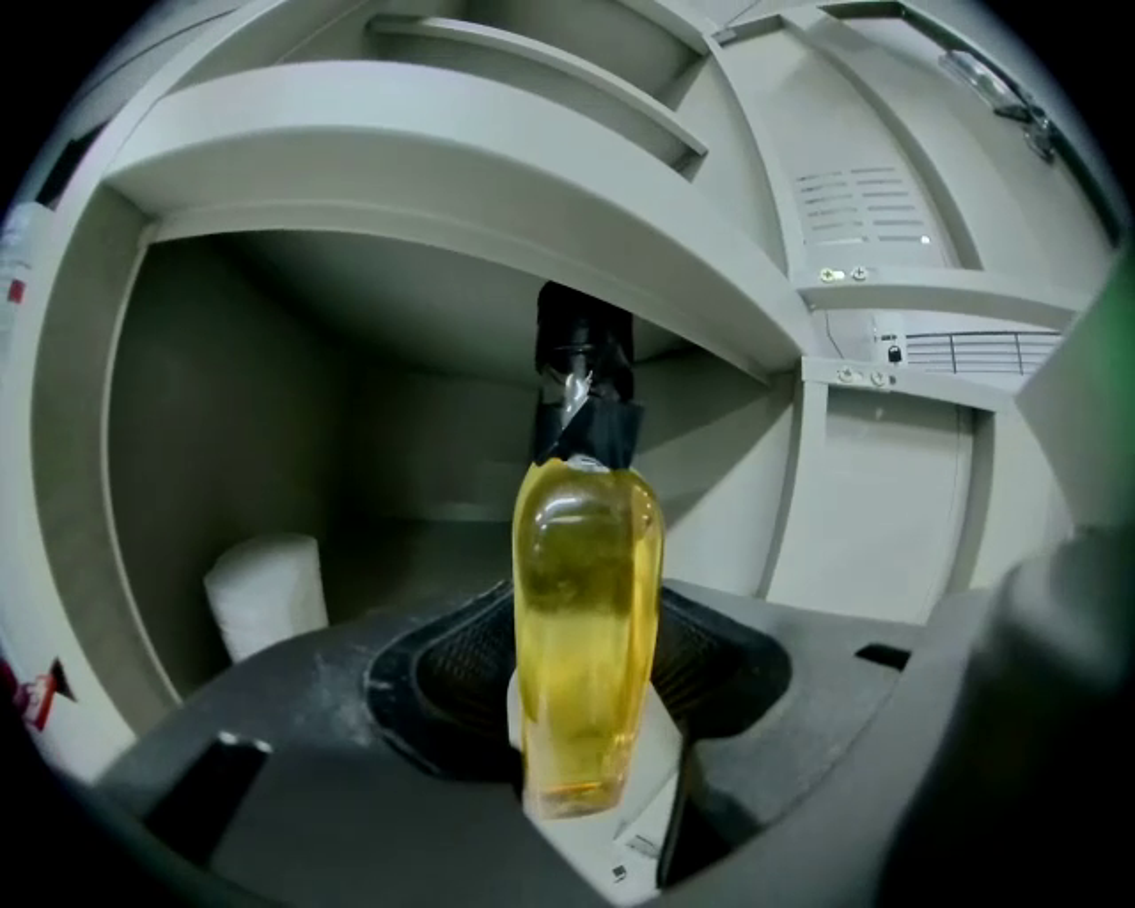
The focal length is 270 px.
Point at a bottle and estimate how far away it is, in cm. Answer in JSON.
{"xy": [589, 531], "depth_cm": 6.8}
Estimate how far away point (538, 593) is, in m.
0.069
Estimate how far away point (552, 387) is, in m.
0.081
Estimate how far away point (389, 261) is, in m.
0.099
